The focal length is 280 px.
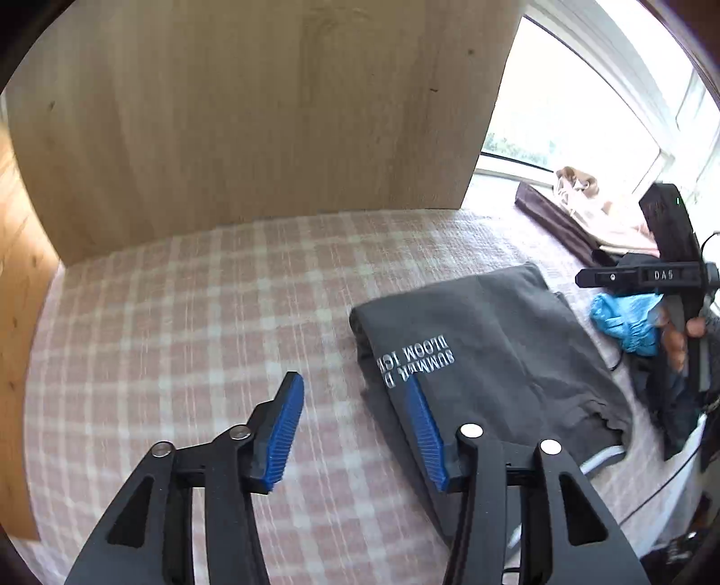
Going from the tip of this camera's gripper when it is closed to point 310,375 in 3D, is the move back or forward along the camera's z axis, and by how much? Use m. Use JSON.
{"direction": "forward", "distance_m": 0.071}

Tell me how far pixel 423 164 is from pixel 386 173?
45 millimetres

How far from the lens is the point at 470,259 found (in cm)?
29.0

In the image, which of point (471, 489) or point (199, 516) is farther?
point (199, 516)

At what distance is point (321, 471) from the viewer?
167 mm

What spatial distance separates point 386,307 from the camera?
21.2cm

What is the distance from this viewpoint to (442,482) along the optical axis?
0.063 meters

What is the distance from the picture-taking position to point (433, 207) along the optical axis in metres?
0.330

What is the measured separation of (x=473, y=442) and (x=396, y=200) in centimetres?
30.3

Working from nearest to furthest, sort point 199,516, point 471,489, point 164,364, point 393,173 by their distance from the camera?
point 471,489 < point 199,516 < point 164,364 < point 393,173

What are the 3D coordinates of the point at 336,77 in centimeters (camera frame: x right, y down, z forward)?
(-1.9, -21.3, 19.4)

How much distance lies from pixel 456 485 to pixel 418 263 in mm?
231

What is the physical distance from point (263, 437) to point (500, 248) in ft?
1.094

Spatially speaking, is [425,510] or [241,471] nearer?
[241,471]

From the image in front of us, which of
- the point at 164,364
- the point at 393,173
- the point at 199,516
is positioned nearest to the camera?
the point at 199,516

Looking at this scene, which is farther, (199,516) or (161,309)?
(161,309)

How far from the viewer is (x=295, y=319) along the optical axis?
0.726ft

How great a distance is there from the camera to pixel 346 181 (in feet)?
0.967

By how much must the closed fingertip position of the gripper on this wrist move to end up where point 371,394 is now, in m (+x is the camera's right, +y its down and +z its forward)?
(0.011, 0.033, 0.071)

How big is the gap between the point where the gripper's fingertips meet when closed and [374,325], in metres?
0.076

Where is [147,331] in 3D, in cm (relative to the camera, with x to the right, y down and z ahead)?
(-18.1, 2.3, 18.8)

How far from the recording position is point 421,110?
22.7cm

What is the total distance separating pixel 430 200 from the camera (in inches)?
12.72

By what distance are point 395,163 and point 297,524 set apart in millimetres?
350

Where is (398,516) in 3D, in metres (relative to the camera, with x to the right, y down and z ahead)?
(0.030, 0.153, 0.156)

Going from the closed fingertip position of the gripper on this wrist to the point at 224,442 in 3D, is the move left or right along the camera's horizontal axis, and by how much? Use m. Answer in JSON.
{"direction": "left", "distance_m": 0.040}

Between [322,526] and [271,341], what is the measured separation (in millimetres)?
147
